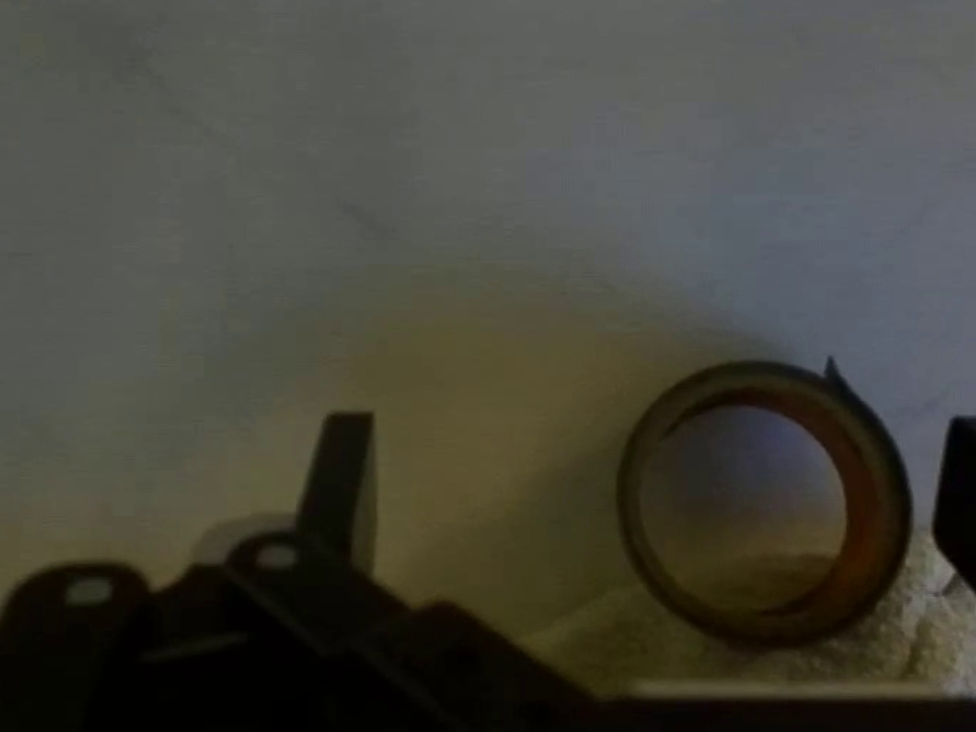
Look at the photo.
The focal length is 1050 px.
Input: Need depth of the dark tape roll at column 805, row 396 from the camera. (in millimeters)
Output: around 194 millimeters
Input: the dark tape roll at column 805, row 396 how wide
(in millimeters)
Output: around 53 millimeters
